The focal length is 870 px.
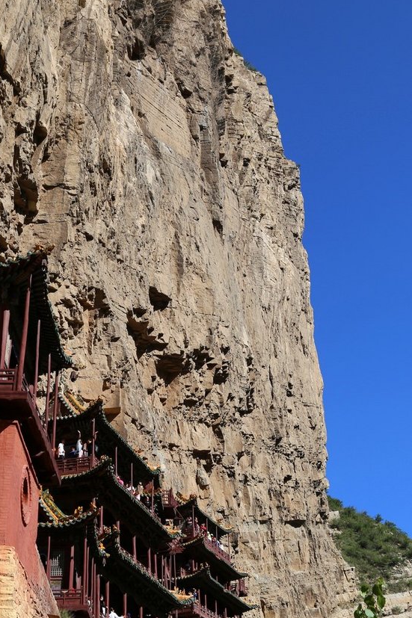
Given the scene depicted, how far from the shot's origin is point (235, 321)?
49583 mm

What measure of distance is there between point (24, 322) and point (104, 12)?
28842 millimetres

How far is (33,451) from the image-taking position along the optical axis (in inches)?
608

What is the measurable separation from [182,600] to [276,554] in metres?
19.5

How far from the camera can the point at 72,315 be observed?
3311 centimetres

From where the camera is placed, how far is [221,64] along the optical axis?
56.4 m

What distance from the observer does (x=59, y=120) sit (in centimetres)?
3390

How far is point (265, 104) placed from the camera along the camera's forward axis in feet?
238

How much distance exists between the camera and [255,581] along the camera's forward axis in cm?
4800

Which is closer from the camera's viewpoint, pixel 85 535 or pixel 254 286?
pixel 85 535

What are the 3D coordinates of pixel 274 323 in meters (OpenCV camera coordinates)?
(4.55, 0.95, 58.30)

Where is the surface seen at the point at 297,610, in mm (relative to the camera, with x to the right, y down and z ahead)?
(5243, 17352, 50302)

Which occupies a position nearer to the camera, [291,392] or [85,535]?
[85,535]

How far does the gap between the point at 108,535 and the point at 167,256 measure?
66.3ft

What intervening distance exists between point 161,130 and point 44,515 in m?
29.5

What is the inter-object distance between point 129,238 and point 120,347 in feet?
19.4

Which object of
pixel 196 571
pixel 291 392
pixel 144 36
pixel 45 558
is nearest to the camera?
pixel 45 558

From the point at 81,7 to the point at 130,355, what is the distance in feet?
50.5

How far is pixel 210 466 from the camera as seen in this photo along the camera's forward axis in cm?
4566

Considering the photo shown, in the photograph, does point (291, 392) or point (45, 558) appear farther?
point (291, 392)

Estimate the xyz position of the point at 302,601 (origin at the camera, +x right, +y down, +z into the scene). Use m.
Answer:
(5.65, 17.21, 51.29)

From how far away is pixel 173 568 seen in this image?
117 feet

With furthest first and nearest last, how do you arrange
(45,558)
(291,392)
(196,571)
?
(291,392) > (196,571) > (45,558)
